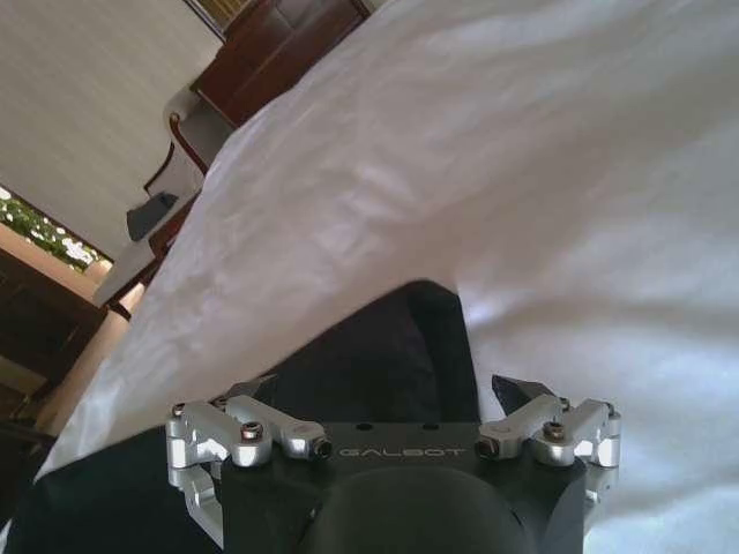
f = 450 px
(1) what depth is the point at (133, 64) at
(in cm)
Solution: 323.5 centimetres
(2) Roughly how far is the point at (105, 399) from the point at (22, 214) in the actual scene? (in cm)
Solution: 474.2 centimetres
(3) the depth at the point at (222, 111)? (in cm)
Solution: 298.2 centimetres
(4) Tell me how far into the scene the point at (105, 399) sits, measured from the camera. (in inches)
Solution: 26.8 inches
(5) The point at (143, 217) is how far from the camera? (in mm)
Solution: 3631 millimetres
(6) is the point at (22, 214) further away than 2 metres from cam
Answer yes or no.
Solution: yes
